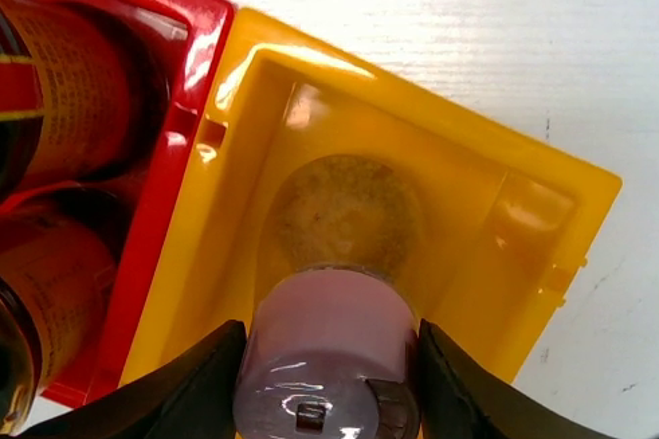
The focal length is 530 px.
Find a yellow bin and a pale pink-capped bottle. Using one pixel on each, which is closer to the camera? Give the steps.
Yellow bin: at (517, 232), depth ≈ 19.0 cm
Pale pink-capped bottle: at (328, 373), depth ≈ 12.4 cm
Depths: 12.4 < 19.0
Closer to the camera: pale pink-capped bottle
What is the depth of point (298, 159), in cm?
22.2
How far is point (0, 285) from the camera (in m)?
0.140
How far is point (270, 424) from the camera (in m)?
0.130
